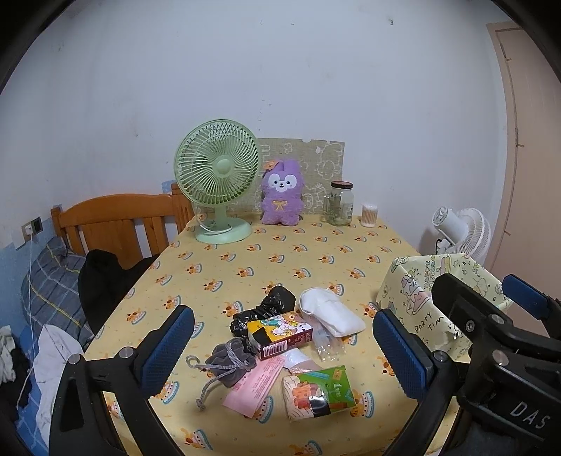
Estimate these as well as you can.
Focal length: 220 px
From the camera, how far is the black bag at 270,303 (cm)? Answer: 30.4 cm
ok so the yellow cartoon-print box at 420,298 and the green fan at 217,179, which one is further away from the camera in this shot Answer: the green fan
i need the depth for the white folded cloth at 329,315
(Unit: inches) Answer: 10.6 in
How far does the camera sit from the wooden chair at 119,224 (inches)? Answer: 29.1 in
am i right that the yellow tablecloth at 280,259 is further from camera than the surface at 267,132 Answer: no
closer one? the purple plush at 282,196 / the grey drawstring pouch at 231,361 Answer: the grey drawstring pouch
